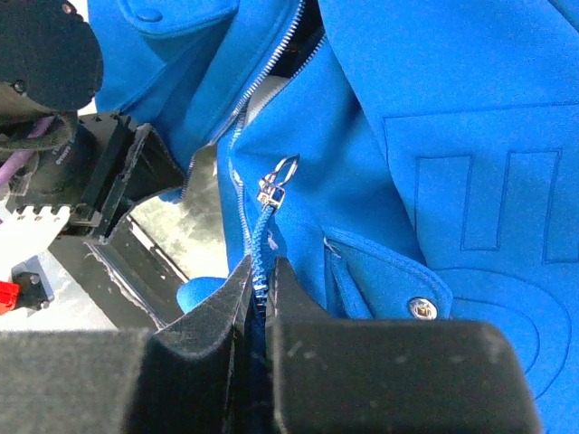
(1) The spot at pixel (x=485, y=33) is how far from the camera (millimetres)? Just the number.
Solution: 203
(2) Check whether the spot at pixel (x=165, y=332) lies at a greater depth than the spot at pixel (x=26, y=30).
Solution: no
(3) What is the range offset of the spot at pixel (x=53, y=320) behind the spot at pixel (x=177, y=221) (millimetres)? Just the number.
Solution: 90
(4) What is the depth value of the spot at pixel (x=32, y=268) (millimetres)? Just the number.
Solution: 250
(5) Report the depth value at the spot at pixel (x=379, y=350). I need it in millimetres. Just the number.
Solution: 32
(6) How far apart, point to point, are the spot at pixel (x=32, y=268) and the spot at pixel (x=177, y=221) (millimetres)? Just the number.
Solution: 155
